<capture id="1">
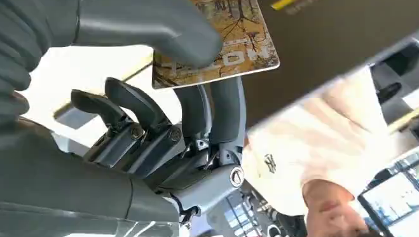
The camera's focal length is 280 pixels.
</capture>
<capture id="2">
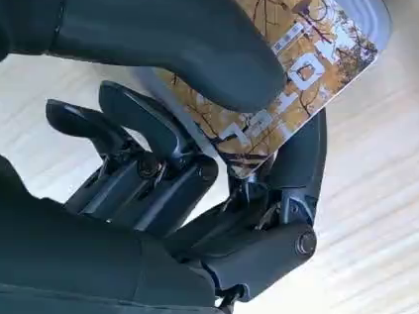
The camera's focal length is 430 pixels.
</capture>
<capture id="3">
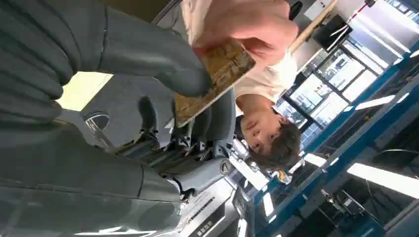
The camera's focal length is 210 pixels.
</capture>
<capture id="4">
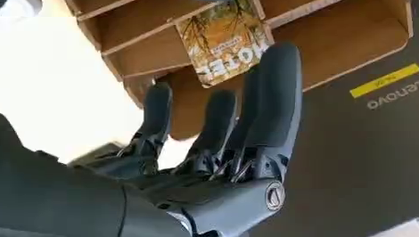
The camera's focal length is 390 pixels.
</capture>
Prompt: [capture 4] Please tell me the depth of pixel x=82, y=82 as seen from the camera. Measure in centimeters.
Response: About 41.8cm

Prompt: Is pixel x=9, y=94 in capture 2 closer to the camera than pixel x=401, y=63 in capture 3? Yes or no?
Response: Yes

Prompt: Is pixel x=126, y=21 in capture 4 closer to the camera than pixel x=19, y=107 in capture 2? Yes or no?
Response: No

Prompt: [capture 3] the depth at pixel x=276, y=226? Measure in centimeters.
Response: About 346.8cm

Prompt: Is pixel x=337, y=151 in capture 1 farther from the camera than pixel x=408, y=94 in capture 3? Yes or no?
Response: No

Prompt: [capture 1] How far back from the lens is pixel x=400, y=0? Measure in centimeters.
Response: About 25.6cm

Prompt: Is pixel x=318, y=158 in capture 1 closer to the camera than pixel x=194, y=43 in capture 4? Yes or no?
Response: No

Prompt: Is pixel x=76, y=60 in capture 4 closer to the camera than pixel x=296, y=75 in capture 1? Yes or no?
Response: No

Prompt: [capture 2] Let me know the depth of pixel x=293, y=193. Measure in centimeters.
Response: About 13.2cm

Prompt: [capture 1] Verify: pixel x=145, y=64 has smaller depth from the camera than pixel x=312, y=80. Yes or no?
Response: No

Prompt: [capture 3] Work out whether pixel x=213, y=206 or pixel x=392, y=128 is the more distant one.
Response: Pixel x=213, y=206

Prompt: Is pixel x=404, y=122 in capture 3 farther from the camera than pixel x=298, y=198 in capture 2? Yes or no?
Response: Yes

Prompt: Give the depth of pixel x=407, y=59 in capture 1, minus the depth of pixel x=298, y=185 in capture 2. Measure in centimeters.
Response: 251.6cm

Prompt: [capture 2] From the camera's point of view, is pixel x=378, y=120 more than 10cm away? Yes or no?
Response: Yes

